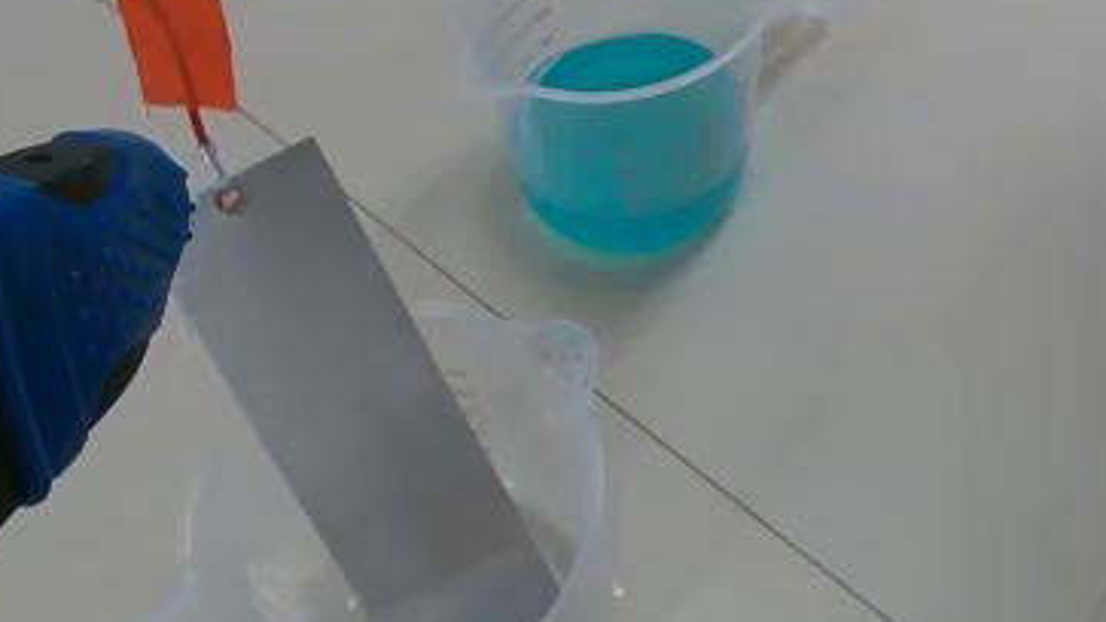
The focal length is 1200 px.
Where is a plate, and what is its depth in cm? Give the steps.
Pixel: (361, 434)
Edge pixels: (279, 469), (444, 377)
Size in the image = sqrt((444 - 279)^2 + (469 - 377)^2) = 189 px
True size: about 4.4 cm
Depth = focal length * true size / size in the image = 1200 * 4.4 / 189 = 27.9 cm
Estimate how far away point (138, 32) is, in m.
0.243
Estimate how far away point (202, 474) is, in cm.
27.1
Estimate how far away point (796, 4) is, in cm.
43.5
